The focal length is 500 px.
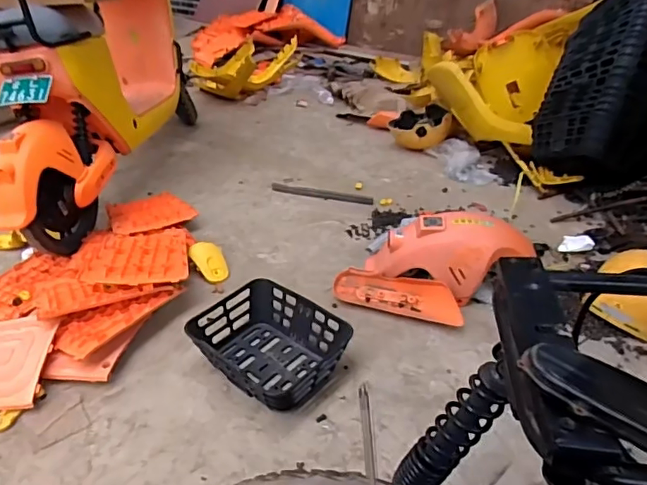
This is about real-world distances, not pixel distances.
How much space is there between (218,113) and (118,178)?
0.863 meters

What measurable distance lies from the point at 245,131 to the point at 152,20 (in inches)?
25.65

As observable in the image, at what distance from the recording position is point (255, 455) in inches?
39.26

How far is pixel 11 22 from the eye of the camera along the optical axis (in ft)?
4.383

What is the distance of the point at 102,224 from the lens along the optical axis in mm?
1709

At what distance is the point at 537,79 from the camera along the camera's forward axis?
2190 millimetres

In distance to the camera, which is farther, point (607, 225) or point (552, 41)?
point (552, 41)

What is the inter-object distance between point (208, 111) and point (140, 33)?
0.676 meters

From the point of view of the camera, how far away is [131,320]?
119.3 cm

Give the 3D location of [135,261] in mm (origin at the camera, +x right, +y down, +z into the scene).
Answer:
(-524, 54, 1363)

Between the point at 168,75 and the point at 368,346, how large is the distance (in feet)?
5.211

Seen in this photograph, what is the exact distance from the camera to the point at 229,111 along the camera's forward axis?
9.225ft

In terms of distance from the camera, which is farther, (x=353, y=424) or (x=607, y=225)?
(x=607, y=225)

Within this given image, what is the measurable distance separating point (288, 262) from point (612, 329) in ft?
2.886

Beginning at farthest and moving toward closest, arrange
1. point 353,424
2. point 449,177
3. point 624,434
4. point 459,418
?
point 449,177
point 353,424
point 459,418
point 624,434

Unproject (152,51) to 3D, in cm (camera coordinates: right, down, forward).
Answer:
(-75.8, -84.4, 217.5)

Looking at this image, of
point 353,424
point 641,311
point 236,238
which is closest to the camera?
point 353,424

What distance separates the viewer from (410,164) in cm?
216.0

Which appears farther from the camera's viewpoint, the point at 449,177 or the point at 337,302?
the point at 449,177

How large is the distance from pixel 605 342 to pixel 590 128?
79.4cm

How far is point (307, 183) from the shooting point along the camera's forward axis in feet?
6.678

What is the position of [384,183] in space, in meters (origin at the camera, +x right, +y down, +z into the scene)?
(0.236, -0.230, 1.996)

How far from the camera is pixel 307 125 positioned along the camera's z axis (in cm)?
256.3
